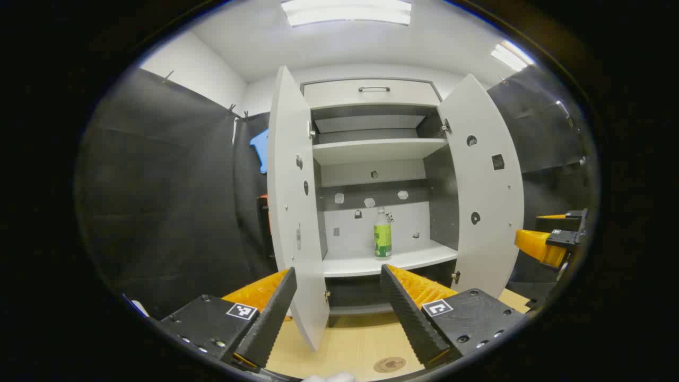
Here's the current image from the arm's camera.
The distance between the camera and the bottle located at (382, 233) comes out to 53.6 cm.
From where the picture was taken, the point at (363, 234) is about 69.7 cm away.
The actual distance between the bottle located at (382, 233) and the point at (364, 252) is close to 18.4 cm.
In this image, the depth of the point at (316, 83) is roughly 48.9 cm.
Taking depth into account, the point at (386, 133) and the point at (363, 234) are 52.7 cm apart.
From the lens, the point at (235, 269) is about 79.9 cm away.
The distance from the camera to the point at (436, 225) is 61.0 cm.
